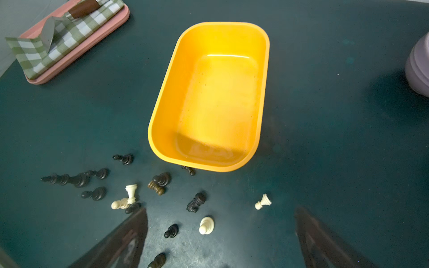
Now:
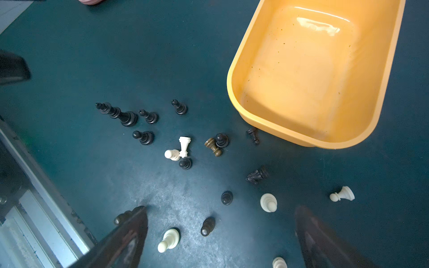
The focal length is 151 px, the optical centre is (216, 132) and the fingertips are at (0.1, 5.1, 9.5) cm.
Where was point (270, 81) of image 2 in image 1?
[198, 118]
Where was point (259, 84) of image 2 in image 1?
[189, 122]
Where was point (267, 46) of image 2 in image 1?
[192, 89]
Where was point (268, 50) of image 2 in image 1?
[193, 93]
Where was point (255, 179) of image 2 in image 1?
[193, 207]
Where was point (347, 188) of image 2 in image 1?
[265, 195]
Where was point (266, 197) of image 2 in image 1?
[203, 221]
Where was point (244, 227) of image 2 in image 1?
[191, 253]
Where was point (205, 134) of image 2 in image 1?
[150, 177]
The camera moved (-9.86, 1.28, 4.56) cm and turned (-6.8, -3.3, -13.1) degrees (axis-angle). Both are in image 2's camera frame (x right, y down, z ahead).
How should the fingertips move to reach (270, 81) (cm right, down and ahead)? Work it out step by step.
Match in image 1: (198, 118)
Lens distortion: small
Corrected for the turn = (198, 118) rotated by (6.8, 3.3, 13.1) degrees = (212, 97)
Parallax in x = 212 - 270 = -58 px
Pixels from centre = 212 - 216 = -4 px
Depth = (focal length * move right - pixels from centre * move ahead) / parallax = (151 * (-9.86) - (-4) * 4.56) / (-58) = (-1488.86 - (-18.24)) / (-58) = -1470.62 / (-58) = 25.4 cm
Right of the camera ~ 9.0 cm
Down from the camera ~ -7.9 cm
From the fingertips = (right, down, depth) - fingertips = (9.0, -7.9, 25.4) - (0.1, 5.1, 9.5) = (8.9, -13.0, 15.9) cm
Is that point where the fingertips would close? no
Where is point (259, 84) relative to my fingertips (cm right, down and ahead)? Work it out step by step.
Match in image 1: (189, 122)
Lens distortion: small
Corrected for the turn = (189, 122) rotated by (6.8, 3.3, 13.1) degrees = (202, 99)
Parallax in x = 202 - 259 = -57 px
Pixels from centre = 202 - 216 = -14 px
Depth = (focal length * move right - pixels from centre * move ahead) / parallax = (151 * (-9.86) - (-14) * 4.56) / (-57) = (-1488.86 - (-63.84)) / (-57) = -1425.02 / (-57) = 25.0 cm
Right of the camera ~ 7.1 cm
Down from the camera ~ -7.5 cm
From the fingertips = (right, down, depth) - fingertips = (7.1, -7.5, 25.0) - (0.1, 5.1, 9.5) = (7.0, -12.6, 15.5) cm
Is that point where the fingertips would close? no
